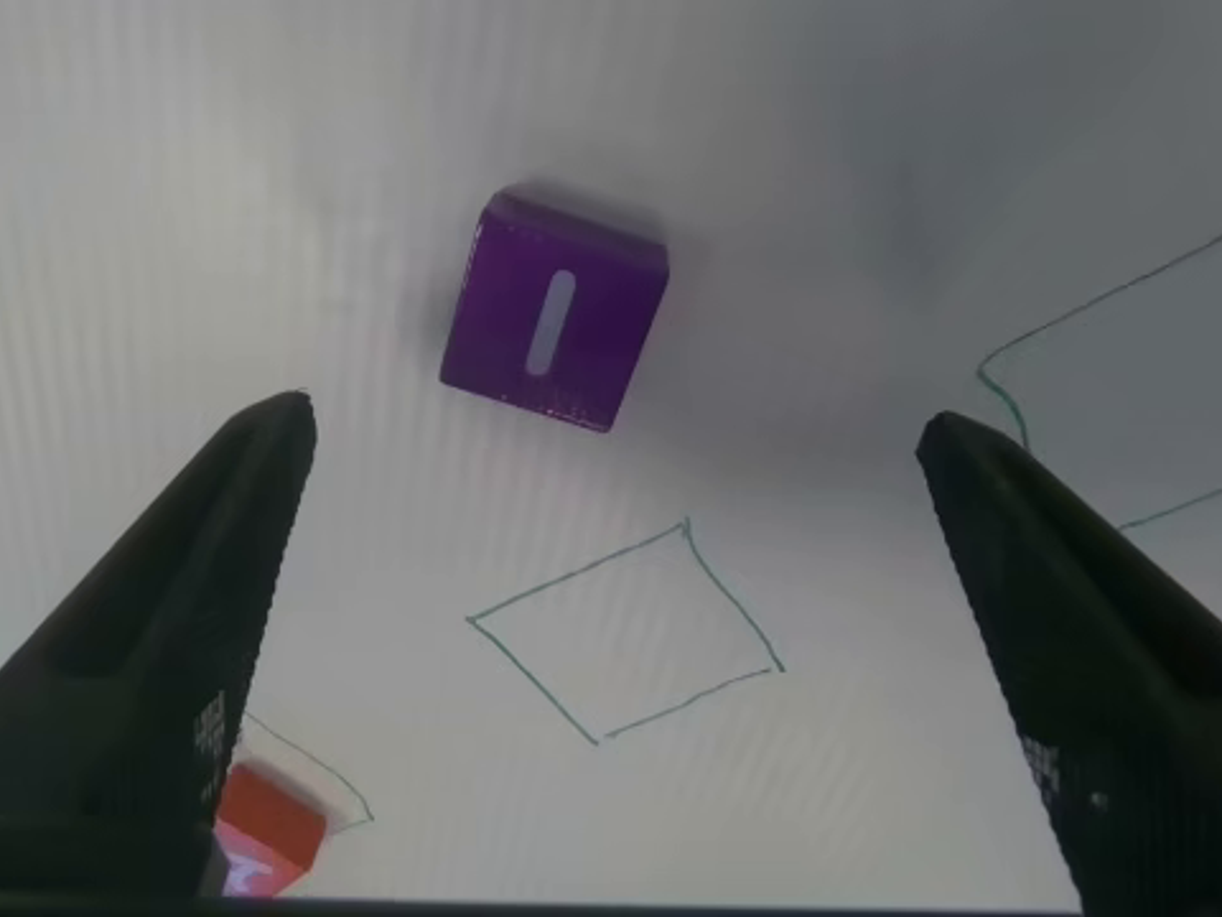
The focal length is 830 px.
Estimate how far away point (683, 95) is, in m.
0.12
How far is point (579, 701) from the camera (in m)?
0.19
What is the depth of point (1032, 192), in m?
0.13
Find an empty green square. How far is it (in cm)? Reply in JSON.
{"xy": [630, 632], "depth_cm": 17.8}
